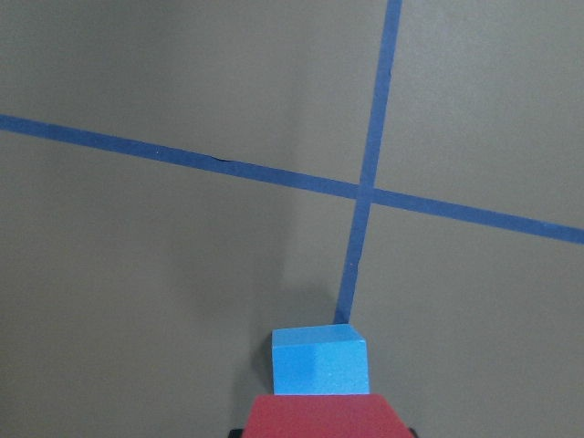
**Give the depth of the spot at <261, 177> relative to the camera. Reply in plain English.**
The spot at <261, 177> lies at roughly 27 cm from the camera.

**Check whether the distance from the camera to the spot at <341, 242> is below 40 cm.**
yes

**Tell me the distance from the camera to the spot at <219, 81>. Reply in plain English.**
The spot at <219, 81> lies at roughly 28 cm from the camera.

